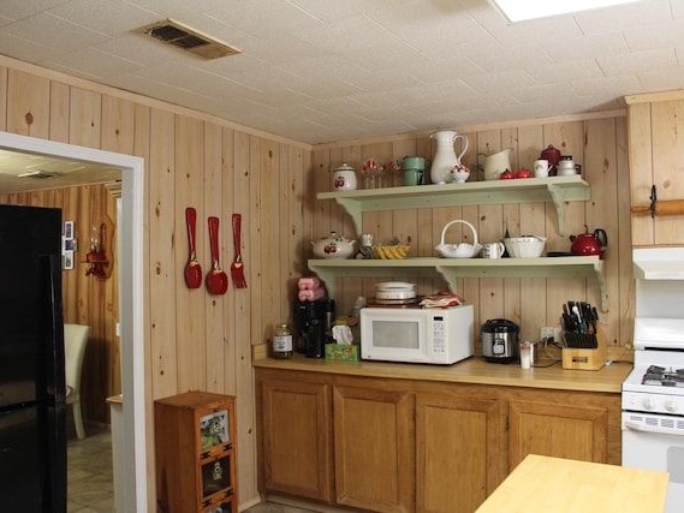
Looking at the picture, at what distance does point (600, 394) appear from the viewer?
2.96 m

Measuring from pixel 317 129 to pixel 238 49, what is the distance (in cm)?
144

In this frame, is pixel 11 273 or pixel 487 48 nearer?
pixel 11 273

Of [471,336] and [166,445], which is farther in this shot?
[471,336]

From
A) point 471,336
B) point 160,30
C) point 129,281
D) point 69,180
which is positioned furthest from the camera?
point 69,180

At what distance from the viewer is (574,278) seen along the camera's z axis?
360cm

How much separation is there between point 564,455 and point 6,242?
2496 mm

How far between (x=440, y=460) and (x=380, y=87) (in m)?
1.87

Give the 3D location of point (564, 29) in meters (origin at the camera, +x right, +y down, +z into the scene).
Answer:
(0.78, -0.80, 2.32)

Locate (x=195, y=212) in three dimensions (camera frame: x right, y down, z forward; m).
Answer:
(-0.76, -0.23, 3.43)

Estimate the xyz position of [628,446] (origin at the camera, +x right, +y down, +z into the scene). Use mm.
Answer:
(1231, 817, 2851)

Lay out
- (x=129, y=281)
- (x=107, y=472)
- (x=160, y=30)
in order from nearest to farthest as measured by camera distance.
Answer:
(x=160, y=30) → (x=129, y=281) → (x=107, y=472)

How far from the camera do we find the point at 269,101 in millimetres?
3259

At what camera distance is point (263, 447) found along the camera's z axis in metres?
3.86

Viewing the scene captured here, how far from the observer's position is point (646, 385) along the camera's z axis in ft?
9.30

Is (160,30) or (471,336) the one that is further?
(471,336)

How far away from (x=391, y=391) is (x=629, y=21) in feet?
6.80

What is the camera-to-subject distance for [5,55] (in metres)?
2.53

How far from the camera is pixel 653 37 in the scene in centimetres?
241

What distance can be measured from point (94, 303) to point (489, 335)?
3.66m

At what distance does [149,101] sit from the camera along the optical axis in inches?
125

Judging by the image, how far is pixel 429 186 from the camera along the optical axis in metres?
3.72

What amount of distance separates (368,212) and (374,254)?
0.36 m
